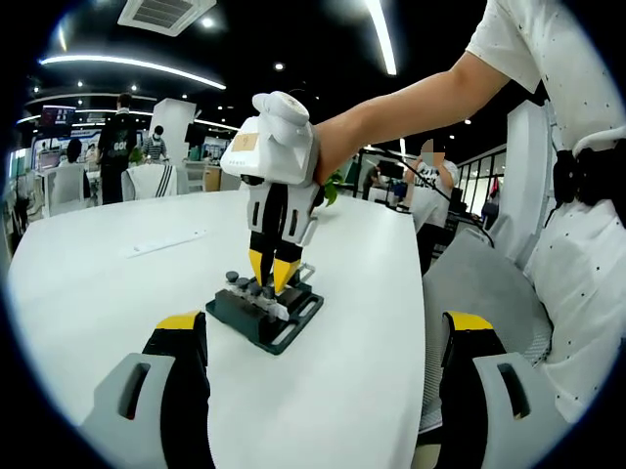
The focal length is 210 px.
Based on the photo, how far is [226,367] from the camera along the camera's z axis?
17.5 centimetres

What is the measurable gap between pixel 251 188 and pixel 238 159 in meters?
0.080

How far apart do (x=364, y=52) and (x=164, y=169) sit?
2785 millimetres

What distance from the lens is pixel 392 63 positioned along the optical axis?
5.793 ft

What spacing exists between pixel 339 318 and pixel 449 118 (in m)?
0.331

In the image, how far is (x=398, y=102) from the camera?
0.187 m

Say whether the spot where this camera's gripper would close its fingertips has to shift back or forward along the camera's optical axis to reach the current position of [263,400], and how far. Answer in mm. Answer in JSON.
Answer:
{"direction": "forward", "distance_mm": 33}

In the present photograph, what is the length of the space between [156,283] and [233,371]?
226 mm

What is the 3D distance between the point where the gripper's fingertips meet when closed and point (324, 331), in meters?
0.183

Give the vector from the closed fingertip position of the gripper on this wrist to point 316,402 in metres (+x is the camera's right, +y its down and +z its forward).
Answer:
(-0.007, 0.124, 0.042)

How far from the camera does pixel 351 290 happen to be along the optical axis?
398 mm

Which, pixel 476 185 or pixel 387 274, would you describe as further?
pixel 476 185

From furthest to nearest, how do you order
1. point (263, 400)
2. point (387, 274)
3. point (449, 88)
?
point (387, 274), point (449, 88), point (263, 400)

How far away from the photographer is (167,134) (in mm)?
3673

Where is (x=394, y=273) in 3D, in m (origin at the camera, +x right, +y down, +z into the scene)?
(0.199, 0.122, 0.513)

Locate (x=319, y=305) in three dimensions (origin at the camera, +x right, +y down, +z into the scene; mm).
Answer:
(-1, 130, 327)

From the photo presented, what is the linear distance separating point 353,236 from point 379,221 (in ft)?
1.523

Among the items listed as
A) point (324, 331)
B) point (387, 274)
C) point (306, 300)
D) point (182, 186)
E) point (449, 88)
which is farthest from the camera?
point (182, 186)

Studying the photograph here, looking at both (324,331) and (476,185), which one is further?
(476,185)

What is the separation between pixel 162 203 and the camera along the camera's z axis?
75.7 cm

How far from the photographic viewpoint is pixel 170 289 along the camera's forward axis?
0.272 m

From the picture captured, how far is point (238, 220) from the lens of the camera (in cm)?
72.4

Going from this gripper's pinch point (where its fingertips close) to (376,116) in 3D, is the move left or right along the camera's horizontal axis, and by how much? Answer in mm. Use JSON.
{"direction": "right", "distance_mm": 57}

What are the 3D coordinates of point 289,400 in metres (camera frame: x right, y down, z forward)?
(-0.032, 0.178, 0.155)

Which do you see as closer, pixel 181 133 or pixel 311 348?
pixel 311 348

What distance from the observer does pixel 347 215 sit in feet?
3.804

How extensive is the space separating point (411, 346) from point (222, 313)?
0.279 metres
